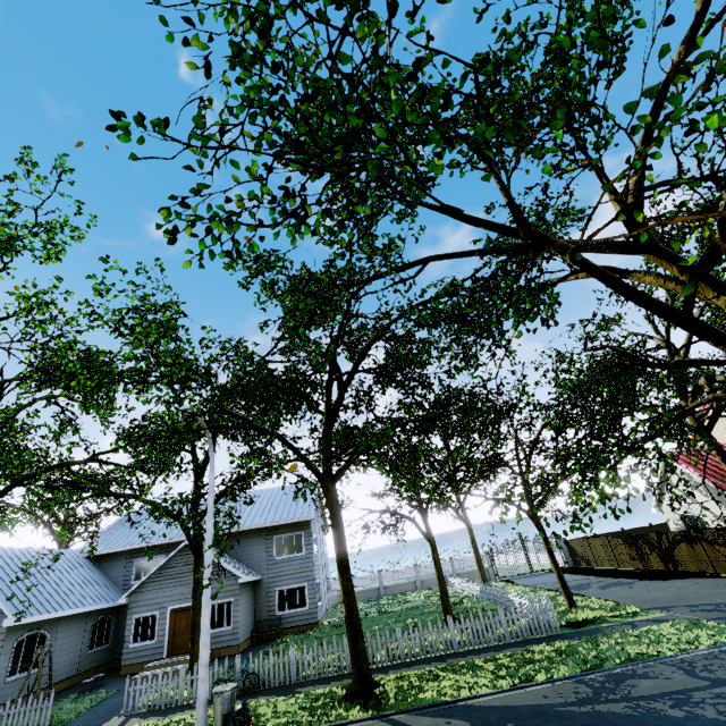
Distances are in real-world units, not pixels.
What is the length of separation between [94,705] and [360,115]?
2183 centimetres

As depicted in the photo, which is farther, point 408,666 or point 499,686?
point 408,666

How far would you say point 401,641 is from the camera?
1356 cm

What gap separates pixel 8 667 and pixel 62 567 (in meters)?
6.14

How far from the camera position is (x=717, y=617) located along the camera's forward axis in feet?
41.2

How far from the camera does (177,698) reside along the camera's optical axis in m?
13.3

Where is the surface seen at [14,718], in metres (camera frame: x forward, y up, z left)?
(13.94, -13.65, 13.39)

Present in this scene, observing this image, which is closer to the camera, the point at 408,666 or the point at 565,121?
the point at 565,121

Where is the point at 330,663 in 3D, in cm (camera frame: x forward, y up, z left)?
(1329, -1098, 118)

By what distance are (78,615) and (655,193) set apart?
27.9 m

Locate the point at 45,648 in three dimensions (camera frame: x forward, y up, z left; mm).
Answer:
(16984, -13349, 14835)

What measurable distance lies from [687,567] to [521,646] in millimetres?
16193

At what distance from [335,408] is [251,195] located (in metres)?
11.9

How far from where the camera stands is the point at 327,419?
46.0ft

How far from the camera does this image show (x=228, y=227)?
3.17 meters

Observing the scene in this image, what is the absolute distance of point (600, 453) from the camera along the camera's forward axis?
6.06m

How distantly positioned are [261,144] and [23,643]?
24.0 metres

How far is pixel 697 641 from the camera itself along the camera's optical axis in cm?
1058

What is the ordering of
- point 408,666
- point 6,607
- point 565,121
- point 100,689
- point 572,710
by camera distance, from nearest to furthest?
1. point 565,121
2. point 572,710
3. point 408,666
4. point 6,607
5. point 100,689

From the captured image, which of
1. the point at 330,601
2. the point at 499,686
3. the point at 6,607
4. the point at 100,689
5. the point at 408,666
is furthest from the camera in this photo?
the point at 330,601

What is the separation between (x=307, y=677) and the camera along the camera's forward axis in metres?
13.1

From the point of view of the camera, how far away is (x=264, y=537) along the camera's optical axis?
24156mm

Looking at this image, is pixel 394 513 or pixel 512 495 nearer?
pixel 512 495
